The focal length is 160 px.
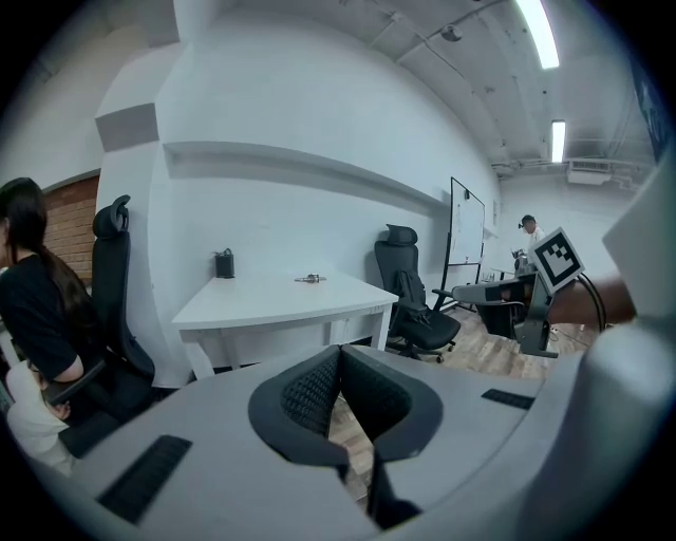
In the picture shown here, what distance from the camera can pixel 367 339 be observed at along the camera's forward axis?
5.416 ft

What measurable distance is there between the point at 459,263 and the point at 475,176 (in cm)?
202.0

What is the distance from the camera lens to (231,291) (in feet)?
2.16

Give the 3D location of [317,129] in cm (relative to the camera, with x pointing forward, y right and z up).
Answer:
(90.2, -15.5, 98.4)

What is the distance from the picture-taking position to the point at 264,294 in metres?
0.67

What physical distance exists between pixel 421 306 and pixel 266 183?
4.338 feet

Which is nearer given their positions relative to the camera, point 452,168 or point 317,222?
point 317,222

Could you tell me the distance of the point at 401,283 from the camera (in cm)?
132.4

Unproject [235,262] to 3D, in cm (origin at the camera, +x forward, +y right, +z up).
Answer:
(96.8, -70.7, 4.7)

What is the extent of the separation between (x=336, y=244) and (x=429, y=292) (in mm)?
1648

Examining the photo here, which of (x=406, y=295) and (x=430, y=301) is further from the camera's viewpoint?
(x=430, y=301)

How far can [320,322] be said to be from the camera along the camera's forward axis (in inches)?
22.94

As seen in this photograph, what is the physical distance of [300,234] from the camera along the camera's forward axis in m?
1.15

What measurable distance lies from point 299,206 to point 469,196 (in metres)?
2.15

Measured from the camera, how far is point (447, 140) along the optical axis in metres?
1.67

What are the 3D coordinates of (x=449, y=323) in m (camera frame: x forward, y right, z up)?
(1.168, 0.940, -0.466)

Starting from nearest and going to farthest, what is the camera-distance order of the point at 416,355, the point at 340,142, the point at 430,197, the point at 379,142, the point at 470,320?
1. the point at 340,142
2. the point at 379,142
3. the point at 416,355
4. the point at 430,197
5. the point at 470,320

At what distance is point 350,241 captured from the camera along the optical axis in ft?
4.46

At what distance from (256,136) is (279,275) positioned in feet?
2.96

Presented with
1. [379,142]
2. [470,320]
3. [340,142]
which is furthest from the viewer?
[470,320]

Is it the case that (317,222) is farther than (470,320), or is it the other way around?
(470,320)

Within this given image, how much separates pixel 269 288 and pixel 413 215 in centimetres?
170.1

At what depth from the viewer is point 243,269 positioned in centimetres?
100.2
